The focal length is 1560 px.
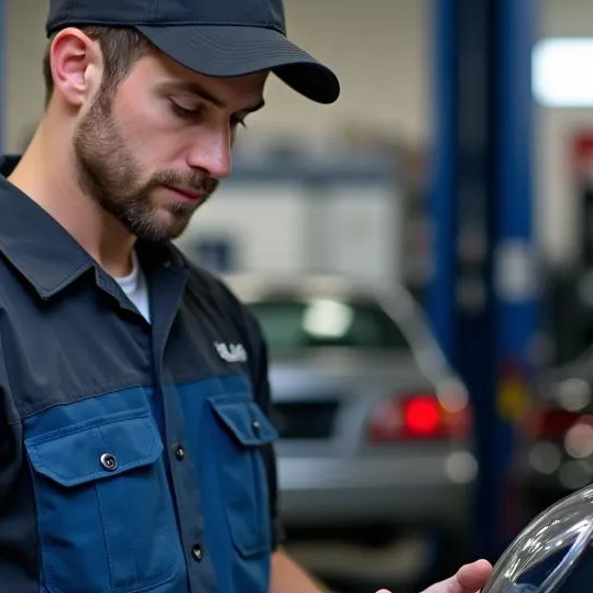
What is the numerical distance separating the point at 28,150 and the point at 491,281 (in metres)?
6.22

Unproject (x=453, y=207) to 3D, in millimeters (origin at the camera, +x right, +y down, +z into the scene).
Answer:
(793, -449, 7915)

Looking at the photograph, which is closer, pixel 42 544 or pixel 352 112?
pixel 42 544

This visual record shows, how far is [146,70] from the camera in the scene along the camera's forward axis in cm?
168

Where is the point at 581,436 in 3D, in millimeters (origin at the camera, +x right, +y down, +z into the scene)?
(998, 490, 5480)

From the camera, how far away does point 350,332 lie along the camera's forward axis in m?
6.90

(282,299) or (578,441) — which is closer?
(578,441)

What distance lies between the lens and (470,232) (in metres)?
7.89

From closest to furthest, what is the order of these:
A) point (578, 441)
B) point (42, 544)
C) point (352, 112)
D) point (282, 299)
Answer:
point (42, 544), point (578, 441), point (282, 299), point (352, 112)

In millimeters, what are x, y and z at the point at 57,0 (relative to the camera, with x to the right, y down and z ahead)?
(-269, -333, 1767)

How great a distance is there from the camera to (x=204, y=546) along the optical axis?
1758 millimetres

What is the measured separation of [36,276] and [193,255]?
11.5m

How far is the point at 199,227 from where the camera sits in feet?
47.3

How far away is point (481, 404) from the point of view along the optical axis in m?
8.01

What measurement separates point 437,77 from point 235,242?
6553 millimetres

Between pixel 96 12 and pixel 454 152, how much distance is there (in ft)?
20.6

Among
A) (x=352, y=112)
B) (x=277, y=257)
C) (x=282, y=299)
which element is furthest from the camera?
(x=352, y=112)

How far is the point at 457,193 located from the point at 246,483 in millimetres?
6130

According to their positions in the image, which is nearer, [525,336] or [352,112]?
[525,336]

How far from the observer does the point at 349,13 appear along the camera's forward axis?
17524 millimetres

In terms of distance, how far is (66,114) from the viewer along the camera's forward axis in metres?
1.75

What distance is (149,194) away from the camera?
1.71 metres

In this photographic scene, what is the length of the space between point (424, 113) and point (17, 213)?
15633 mm
